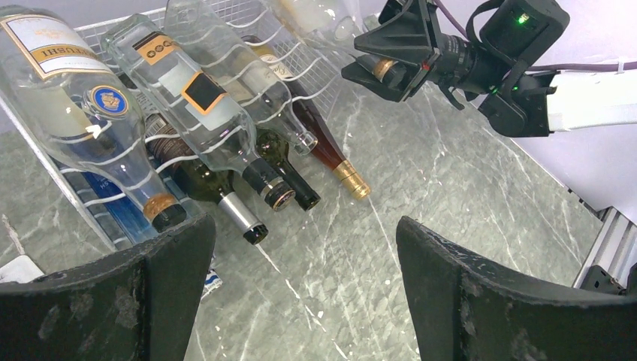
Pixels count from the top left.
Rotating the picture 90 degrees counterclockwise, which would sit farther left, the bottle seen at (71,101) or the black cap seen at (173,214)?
the bottle
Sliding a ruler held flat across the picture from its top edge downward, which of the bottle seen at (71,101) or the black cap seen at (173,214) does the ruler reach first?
the bottle
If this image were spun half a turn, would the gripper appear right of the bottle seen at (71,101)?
no
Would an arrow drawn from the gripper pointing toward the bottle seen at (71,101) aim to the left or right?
left
